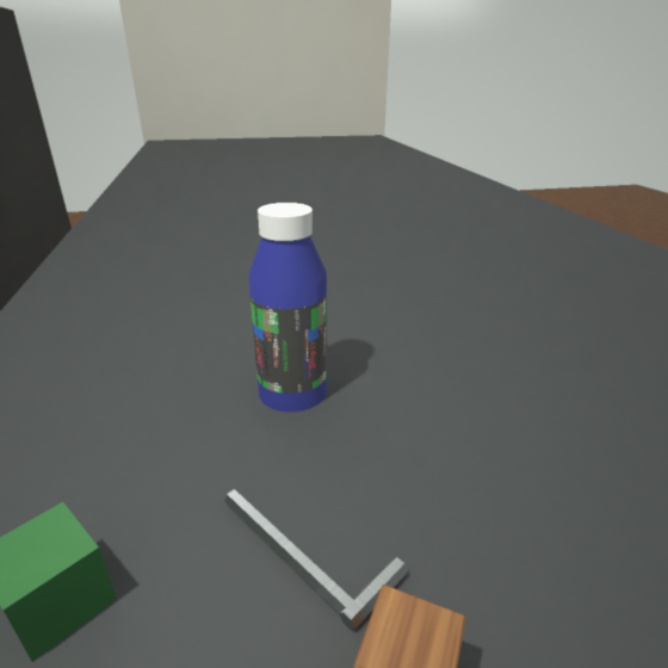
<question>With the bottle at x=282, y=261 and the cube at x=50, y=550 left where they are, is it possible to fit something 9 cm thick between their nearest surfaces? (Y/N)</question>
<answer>Y</answer>
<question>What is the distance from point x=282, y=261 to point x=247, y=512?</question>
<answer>around 13 cm</answer>
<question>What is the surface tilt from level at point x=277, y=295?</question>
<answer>around 90°</answer>
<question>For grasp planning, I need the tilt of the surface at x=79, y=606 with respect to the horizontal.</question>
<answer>around 90°</answer>
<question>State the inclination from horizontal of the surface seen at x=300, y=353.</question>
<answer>around 90°</answer>
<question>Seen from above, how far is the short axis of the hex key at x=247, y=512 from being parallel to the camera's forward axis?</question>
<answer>around 45°</answer>
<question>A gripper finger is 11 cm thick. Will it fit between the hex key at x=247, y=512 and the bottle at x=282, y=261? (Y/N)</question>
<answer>N</answer>
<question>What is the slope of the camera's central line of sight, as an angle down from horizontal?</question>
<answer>around 29°</answer>
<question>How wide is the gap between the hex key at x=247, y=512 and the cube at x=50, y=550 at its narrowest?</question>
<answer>around 6 cm</answer>
